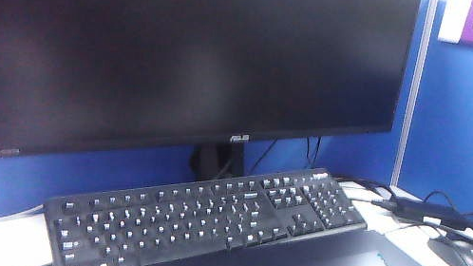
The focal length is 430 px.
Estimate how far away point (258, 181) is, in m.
0.698
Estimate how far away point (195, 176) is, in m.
0.708
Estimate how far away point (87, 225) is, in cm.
53.9
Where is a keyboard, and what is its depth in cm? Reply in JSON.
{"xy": [193, 220], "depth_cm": 59.4}
